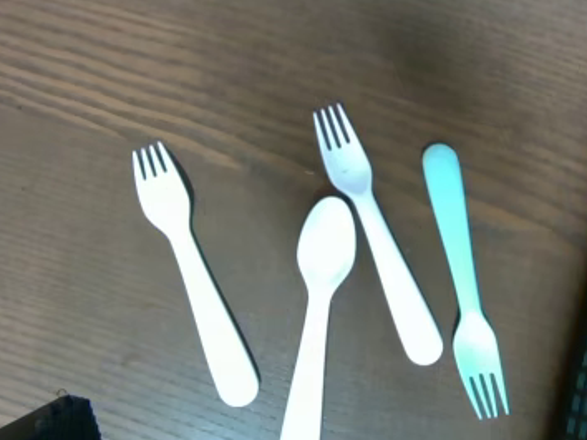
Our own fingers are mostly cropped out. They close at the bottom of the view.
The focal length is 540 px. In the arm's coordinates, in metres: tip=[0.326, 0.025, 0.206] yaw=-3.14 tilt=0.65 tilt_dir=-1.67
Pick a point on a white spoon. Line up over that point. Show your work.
White spoon: pixel (327, 236)
Where the gripper would land: (309, 367)
Gap right in the picture ≈ 0.009 m
Gap up in the picture ≈ 0.074 m
Picture right, in the arm's axes = (cos(yaw), sin(yaw)) = (cos(-3.14), sin(-3.14)) = (-1.000, -0.002)
Picture up, in the arm's axes = (-sin(yaw), cos(yaw)) = (0.002, -1.000)
Move = gap right * picture right + gap up * picture up = 0.009 * (-1.000, -0.002) + 0.074 * (0.002, -1.000) = (-0.009, -0.074) m
Target = tip + move = (0.326, 0.025) + (-0.009, -0.074) = (0.317, -0.049) m
Length of the move = sqrt((-0.009)^2 + (-0.074)^2) = 0.075 m
Lined up before the move (within 0.02 m)? 0.075 >= 0.02, so no
